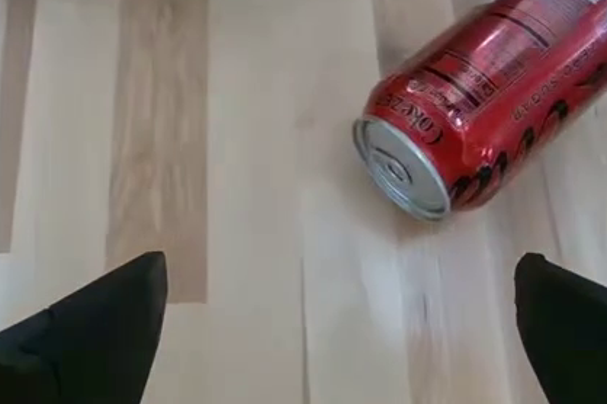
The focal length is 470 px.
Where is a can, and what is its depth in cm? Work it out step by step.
Location: (477, 101)
Edge pixels: (456, 25), (556, 133)
Span in the image = √((556 - 456)² + (133 - 25)²) = 147 px
True span ≈ 5.6 cm
Distance from the camera = focal length · true span / span in the image = 470 · 5.6 / 147 = 17.9 cm
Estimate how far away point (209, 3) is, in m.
0.246
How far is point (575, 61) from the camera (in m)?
0.173
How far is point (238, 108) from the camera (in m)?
0.232
